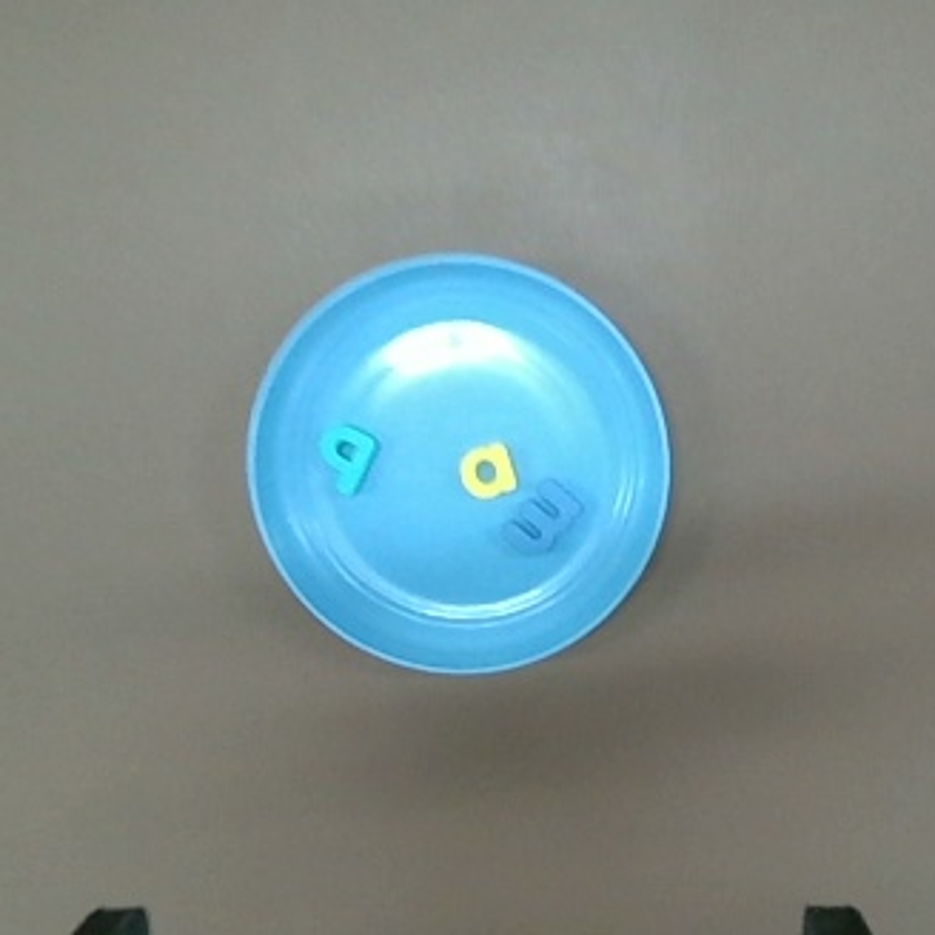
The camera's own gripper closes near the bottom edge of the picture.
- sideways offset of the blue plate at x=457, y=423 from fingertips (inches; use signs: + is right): -1.4
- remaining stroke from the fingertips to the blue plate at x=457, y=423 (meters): 0.376
